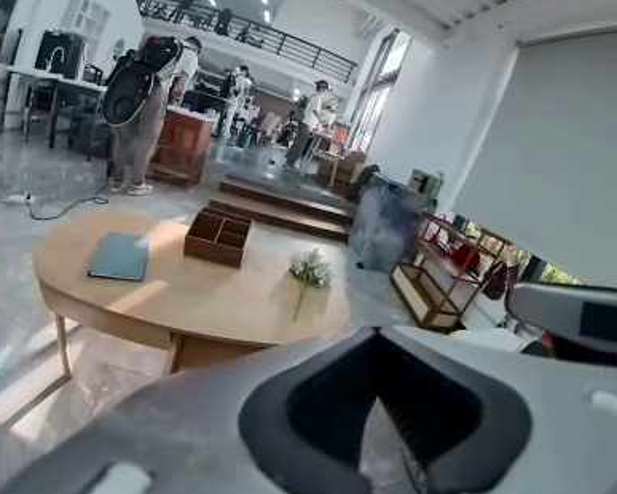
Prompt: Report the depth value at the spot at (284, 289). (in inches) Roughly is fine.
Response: About 31 in.

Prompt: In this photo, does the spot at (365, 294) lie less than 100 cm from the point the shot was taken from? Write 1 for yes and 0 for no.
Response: 0

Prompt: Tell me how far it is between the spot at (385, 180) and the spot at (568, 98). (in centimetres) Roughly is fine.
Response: About 157 cm.

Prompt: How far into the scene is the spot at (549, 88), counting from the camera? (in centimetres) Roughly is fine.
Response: About 94 cm.

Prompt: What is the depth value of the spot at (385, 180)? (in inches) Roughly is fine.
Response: About 73 in.

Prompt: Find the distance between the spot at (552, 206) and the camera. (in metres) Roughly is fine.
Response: About 1.01 m.

